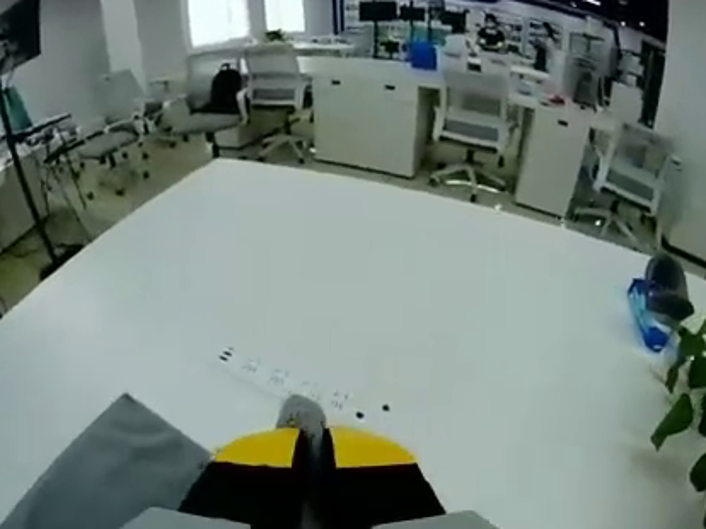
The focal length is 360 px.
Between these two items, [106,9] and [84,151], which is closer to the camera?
[84,151]

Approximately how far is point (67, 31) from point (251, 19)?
327.5cm

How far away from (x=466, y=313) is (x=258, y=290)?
338 mm

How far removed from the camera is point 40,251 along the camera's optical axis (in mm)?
1852

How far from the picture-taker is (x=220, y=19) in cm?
449.8

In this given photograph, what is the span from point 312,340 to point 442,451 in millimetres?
235

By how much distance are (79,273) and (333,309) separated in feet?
1.729

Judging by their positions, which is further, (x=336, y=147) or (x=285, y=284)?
(x=336, y=147)

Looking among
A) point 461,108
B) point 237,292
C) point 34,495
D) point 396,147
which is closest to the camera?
point 34,495

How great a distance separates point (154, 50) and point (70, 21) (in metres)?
1.302

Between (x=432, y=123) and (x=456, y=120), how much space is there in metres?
0.495

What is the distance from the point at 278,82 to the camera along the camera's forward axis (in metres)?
2.451

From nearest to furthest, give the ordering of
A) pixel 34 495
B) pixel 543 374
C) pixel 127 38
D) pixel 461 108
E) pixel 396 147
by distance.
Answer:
pixel 34 495 → pixel 543 374 → pixel 461 108 → pixel 396 147 → pixel 127 38

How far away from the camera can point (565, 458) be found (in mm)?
355

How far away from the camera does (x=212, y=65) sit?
235.6 centimetres

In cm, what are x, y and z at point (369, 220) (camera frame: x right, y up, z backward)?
(3.5, 9.1, -75.6)

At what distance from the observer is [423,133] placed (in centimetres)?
255.8

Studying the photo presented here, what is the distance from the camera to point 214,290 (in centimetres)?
57.1

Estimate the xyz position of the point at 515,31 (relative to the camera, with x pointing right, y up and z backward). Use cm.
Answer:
(292.5, 391.0, -478.3)

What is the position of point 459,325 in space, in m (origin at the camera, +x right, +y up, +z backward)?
(0.165, -0.091, -0.535)

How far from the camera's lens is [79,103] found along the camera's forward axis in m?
3.130

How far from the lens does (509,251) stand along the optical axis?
69.2 centimetres

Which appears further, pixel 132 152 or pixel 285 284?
pixel 132 152
